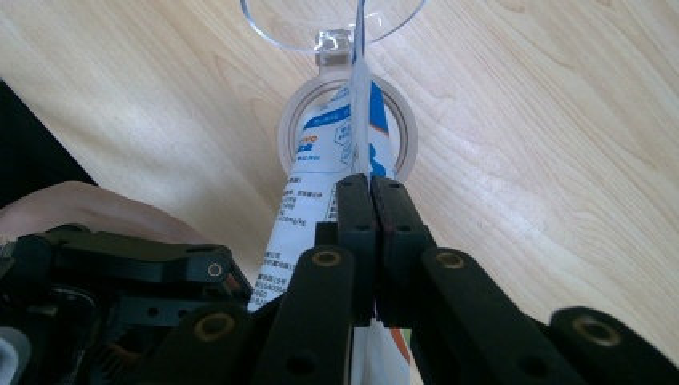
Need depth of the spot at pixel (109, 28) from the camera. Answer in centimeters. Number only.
27.8
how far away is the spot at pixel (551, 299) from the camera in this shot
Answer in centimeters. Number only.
29.6
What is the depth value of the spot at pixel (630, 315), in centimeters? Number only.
29.9
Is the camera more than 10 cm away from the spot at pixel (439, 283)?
nope
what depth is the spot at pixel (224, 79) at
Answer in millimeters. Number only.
282
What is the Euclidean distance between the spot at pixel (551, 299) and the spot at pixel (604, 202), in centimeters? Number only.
9.5
